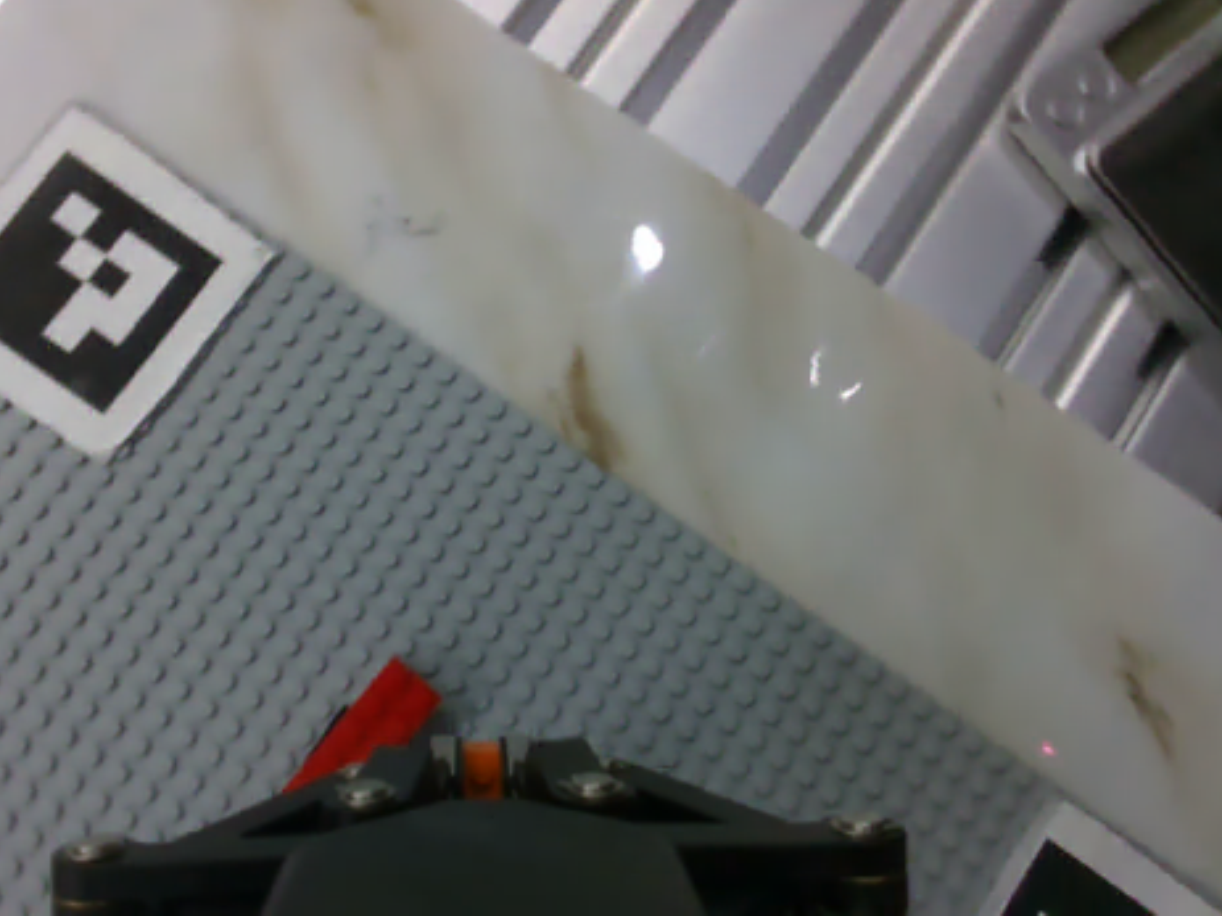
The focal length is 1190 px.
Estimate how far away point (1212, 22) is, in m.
0.346
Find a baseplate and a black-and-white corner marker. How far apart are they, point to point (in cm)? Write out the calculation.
Baseplate: pixel (14, 648), depth ≈ 29.7 cm
Black-and-white corner marker: pixel (75, 299), depth ≈ 30.9 cm
Difference in the image plane ≈ 8.8 cm
Depth difference = 30.9 − 29.7 = 1.2 cm
Total distance = √(difference in the image plane² + depth difference²) = √(8.8² + 1.2²) = 8.9 cm
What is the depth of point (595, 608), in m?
0.312
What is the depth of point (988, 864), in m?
0.311
